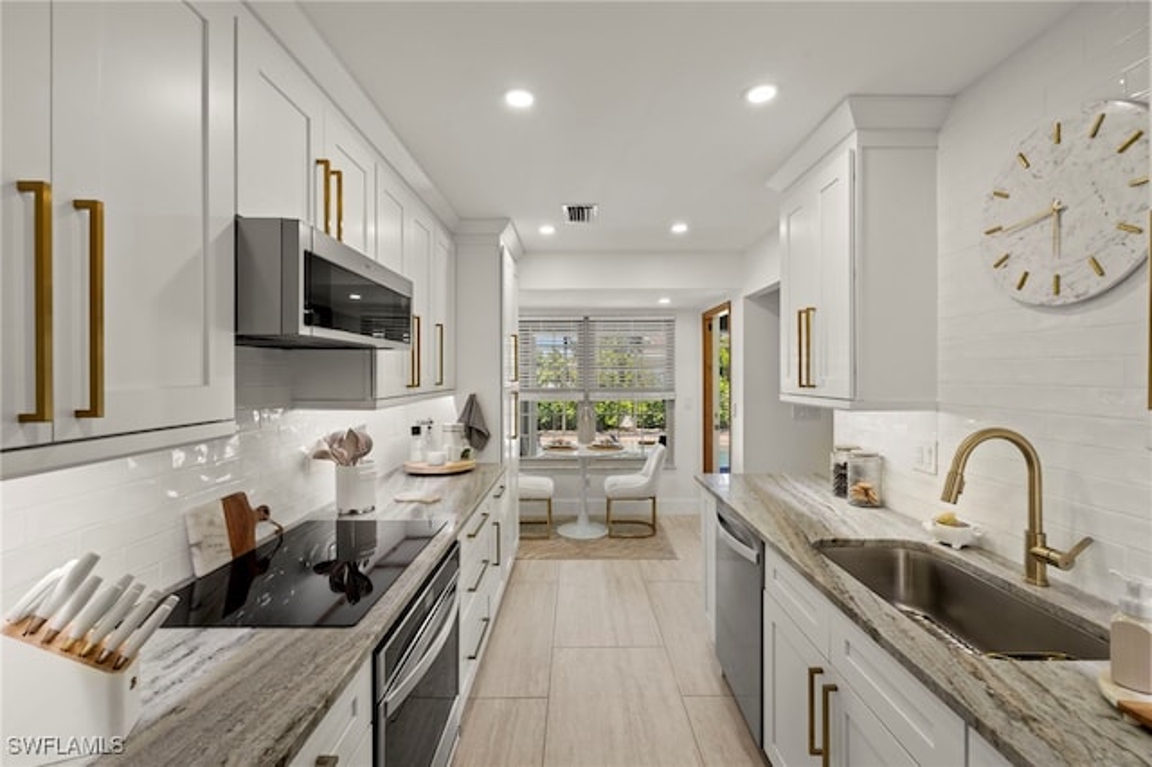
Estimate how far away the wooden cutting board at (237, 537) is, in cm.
164.6
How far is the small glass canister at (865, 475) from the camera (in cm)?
245.3
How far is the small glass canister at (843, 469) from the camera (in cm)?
258.0
